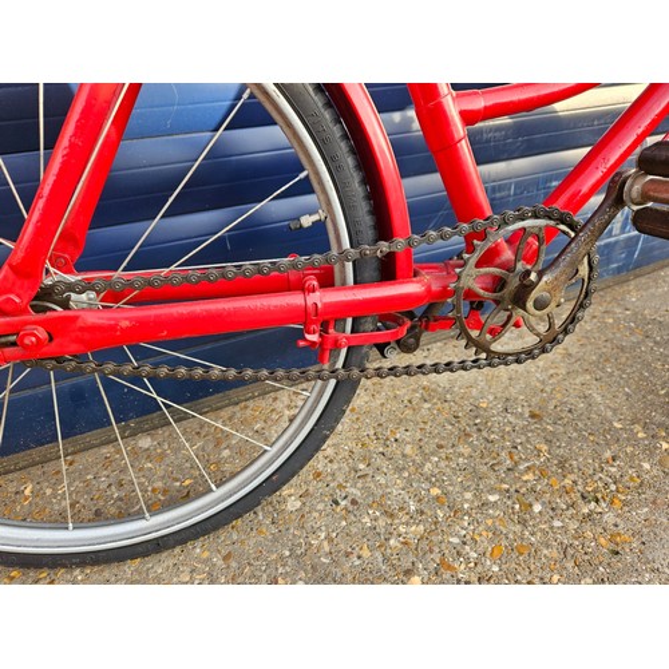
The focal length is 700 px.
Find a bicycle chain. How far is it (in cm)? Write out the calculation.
Position in the image: (305, 265)
Endpoints: (24, 361), (594, 273)
Apparent span = √((594 - 24)² + (361 - 273)²) = 577 px
Physical span ≈ 59.7 cm
Distance = focal length × physical span / apparent span = 700 × 59.7 / 577 = 72.4 cm
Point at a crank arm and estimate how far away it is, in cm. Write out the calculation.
Position in the image: (570, 256)
Endpoints: (526, 311), (632, 173)
Apparent span = √((632 - 526)² + (311 - 173)²) = 174 px
Physical span ≈ 18.8 cm
Distance = focal length × physical span / apparent span = 700 × 18.8 / 174 = 75.6 cm
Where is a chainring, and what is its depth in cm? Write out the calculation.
Position in the image: (506, 282)
Endpoints: (471, 347), (567, 218)
Apparent span = √((567 - 471)² + (347 - 218)²) = 161 px
Physical span ≈ 17.8 cm
Distance = focal length × physical span / apparent span = 700 × 17.8 / 161 = 77.4 cm
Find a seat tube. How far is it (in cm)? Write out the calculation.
Position in the image: (451, 150)
Endpoints: (424, 83), (470, 249)
Apparent span = √((470 - 424)² + (249 - 83)²) = 172 px
Physical span ≈ 17.9 cm
Distance = focal length × physical span / apparent span = 700 × 17.9 / 172 = 72.8 cm
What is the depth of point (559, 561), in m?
0.841
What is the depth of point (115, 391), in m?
1.004
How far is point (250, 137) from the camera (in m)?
0.912
